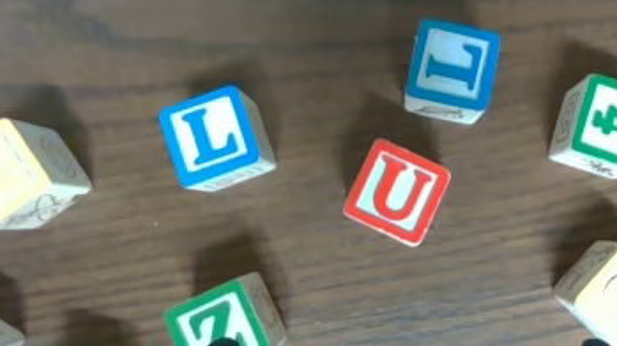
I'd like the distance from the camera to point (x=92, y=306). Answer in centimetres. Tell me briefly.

From the lens, point (x=92, y=306) is about 24.6 centimetres away.

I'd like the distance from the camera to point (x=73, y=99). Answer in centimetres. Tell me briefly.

From the lens, point (x=73, y=99) is about 25.4 centimetres away.

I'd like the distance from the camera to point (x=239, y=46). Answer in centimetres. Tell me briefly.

From the lens, point (x=239, y=46) is about 24.6 centimetres away.

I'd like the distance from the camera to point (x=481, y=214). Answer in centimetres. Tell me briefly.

From the lens, point (x=481, y=214) is about 22.6 centimetres away.

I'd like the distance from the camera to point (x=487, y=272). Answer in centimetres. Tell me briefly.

From the lens, point (x=487, y=272) is about 22.4 centimetres away.

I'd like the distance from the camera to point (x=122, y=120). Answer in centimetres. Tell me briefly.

From the lens, point (x=122, y=120) is about 25.0 centimetres away.

